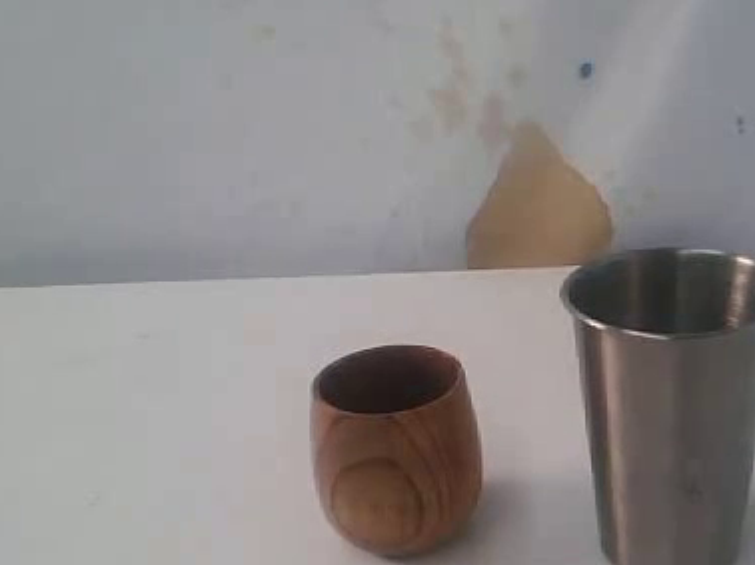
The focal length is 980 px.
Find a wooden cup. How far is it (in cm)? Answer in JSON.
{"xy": [394, 424], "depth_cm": 37.8}
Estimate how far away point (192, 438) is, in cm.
51.9
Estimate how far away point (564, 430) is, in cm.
50.9
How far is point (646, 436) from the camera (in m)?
0.362
